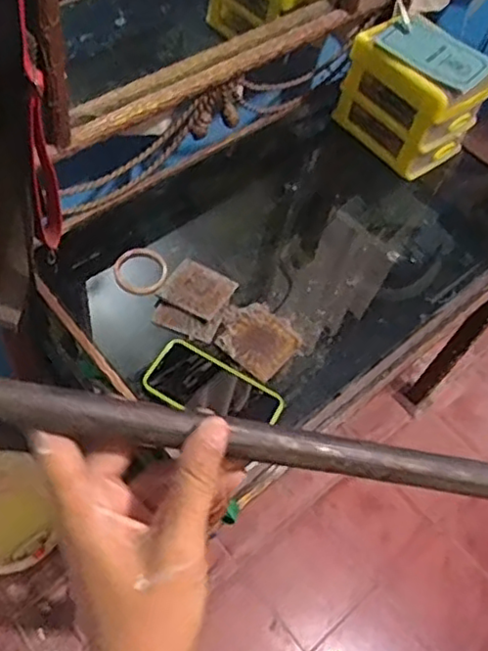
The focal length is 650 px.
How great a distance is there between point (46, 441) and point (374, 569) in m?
1.213

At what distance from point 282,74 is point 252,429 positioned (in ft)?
3.439

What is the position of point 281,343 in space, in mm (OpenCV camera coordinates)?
(45, 21, 822)

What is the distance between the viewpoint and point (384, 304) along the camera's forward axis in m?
0.896

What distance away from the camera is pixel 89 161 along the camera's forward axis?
935 millimetres

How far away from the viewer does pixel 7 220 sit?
74.2 centimetres

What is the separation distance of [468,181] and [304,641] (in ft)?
2.923

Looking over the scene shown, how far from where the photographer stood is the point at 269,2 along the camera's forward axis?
3.392 ft

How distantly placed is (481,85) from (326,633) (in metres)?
1.008

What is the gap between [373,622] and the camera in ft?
4.358

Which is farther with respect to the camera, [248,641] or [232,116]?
[248,641]

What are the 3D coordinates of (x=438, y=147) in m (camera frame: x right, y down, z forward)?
(0.287, -0.265, 0.973)

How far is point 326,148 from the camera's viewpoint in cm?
124.9

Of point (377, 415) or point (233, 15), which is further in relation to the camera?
point (377, 415)

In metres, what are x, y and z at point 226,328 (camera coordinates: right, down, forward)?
(-0.023, 0.003, 0.822)

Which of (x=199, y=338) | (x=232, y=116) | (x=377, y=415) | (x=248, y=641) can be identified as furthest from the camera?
(x=377, y=415)

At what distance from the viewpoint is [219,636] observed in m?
1.258

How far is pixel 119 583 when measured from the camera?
0.269 metres

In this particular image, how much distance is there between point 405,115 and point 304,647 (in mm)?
975

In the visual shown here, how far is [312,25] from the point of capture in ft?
3.109

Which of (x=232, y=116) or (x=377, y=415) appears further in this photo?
(x=377, y=415)

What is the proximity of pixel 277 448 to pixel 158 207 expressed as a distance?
2.538ft

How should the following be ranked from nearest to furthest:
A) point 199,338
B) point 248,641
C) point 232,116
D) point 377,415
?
point 199,338 < point 232,116 < point 248,641 < point 377,415
